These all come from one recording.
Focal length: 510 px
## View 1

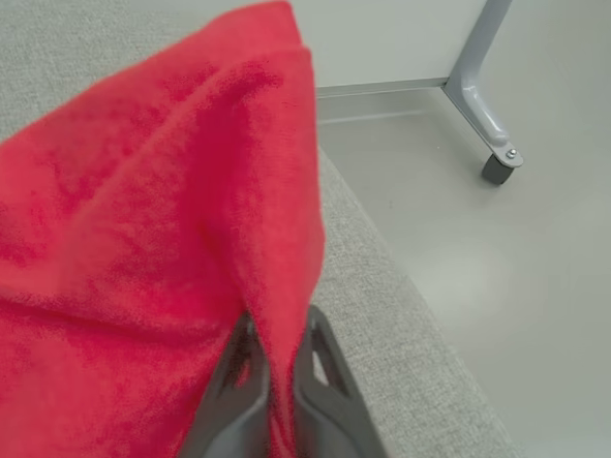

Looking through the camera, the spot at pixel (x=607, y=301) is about 65 cm away.
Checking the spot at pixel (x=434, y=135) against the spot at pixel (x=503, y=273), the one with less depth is the spot at pixel (x=503, y=273).
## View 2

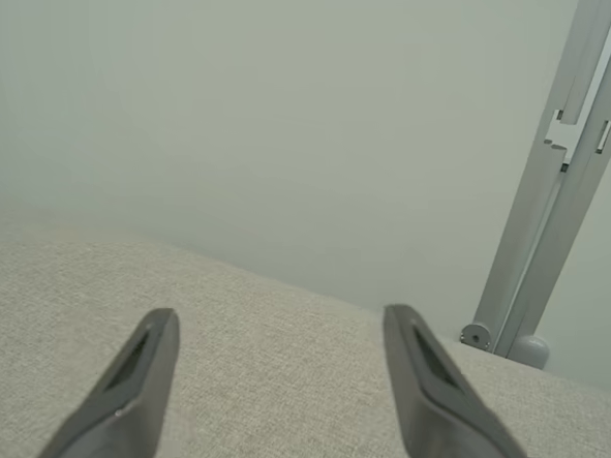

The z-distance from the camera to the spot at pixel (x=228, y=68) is 70 cm.
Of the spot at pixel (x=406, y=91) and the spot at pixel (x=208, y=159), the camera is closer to the spot at pixel (x=406, y=91).
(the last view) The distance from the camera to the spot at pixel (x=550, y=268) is 62 cm.
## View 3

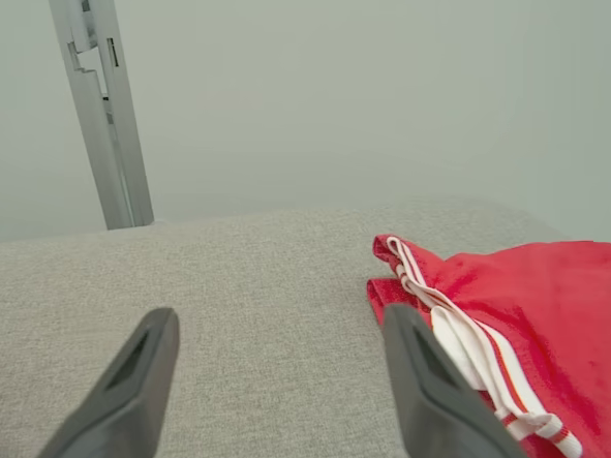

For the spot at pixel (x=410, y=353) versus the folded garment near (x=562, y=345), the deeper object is the folded garment near (x=562, y=345).
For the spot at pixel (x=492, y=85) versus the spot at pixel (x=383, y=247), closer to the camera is the spot at pixel (x=383, y=247).
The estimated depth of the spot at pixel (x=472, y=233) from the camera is 45 cm.
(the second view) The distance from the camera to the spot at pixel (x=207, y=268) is 43 cm.
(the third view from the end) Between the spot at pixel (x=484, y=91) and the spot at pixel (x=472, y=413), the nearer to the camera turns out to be the spot at pixel (x=472, y=413).
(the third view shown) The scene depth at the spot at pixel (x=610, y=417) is 22 cm.
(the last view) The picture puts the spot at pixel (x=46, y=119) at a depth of 69 cm.
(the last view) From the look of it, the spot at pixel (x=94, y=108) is 70 cm from the camera.
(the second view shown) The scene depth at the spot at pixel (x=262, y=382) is 29 cm.
